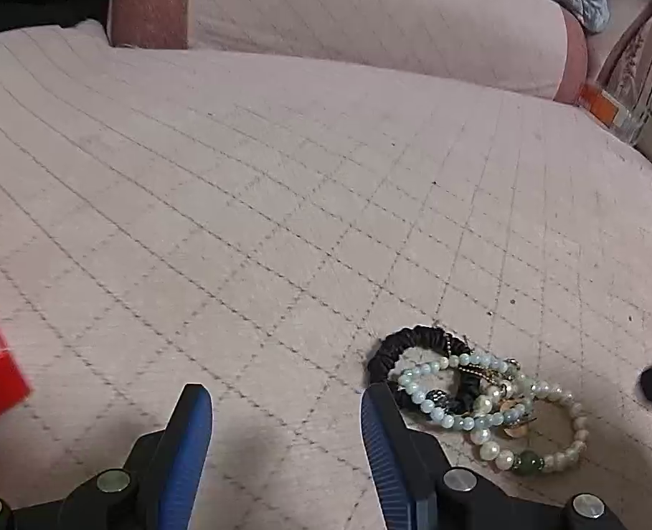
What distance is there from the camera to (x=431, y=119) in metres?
0.443

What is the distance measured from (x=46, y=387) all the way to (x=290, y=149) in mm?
241

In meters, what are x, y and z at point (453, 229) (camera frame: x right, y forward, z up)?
(0.092, 0.306, 0.025)

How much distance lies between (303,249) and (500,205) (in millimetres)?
193

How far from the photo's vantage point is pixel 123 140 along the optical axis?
0.292 metres

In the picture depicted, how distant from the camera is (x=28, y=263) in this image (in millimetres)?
195

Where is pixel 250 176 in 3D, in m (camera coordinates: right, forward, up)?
(-0.050, 0.291, 0.061)

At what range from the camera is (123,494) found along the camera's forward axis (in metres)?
0.066

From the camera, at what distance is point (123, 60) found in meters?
0.411

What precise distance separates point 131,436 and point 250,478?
0.050 metres

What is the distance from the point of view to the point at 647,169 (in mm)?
590

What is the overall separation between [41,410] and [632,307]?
40.5 centimetres

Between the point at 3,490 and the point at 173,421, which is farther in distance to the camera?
the point at 3,490

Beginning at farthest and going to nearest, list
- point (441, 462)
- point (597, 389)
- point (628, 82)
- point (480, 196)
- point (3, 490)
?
point (628, 82) > point (480, 196) > point (597, 389) > point (3, 490) > point (441, 462)

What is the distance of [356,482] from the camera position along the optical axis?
0.529 ft

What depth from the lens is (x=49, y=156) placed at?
0.856ft

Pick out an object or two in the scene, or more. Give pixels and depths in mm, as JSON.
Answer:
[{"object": "pink quilted bed", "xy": [292, 205], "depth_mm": 279}]

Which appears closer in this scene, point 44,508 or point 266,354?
point 44,508
